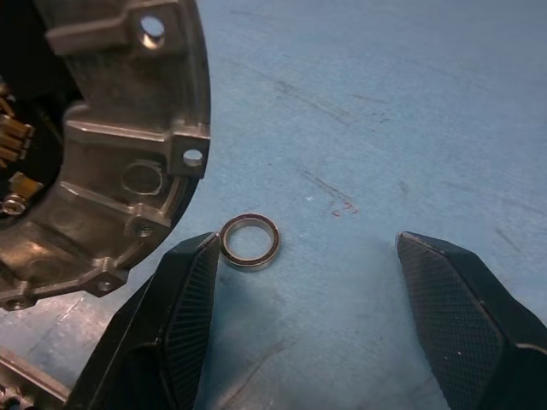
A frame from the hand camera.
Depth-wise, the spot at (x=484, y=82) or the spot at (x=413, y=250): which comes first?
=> the spot at (x=413, y=250)
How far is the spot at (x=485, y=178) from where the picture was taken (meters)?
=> roughly 0.140 metres
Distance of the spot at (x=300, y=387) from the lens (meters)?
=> roughly 0.092 metres
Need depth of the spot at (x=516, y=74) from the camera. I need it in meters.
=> roughly 0.189 metres
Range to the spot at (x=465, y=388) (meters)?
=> roughly 0.069 metres
